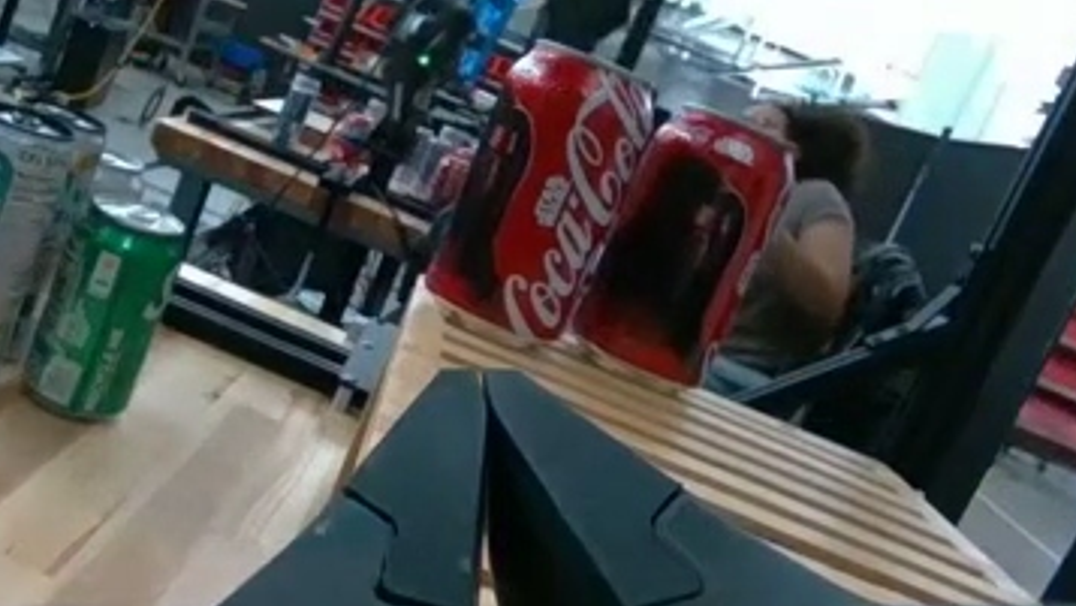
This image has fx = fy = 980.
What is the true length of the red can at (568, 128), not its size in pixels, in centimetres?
12.3 centimetres.
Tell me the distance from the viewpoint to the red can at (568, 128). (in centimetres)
42.6 centimetres.
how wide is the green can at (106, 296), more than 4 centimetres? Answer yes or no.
Yes.
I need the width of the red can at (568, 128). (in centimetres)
6.8 centimetres.
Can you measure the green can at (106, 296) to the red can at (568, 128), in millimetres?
283 millimetres.
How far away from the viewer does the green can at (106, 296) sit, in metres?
0.554 metres.
